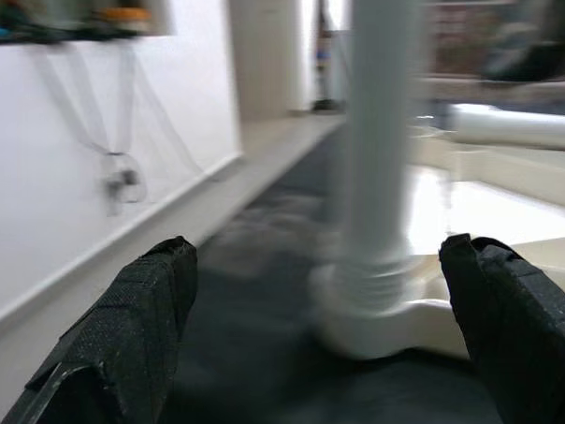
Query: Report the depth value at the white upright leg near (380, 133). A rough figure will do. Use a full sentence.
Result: Looking through the camera, the white upright leg near (380, 133) is about 14 cm away.
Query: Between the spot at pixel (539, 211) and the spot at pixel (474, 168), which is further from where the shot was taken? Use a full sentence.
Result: Measured from the camera, the farther of the spot at pixel (474, 168) and the spot at pixel (539, 211) is the spot at pixel (474, 168).
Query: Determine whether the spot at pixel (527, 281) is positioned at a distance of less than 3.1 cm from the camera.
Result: no
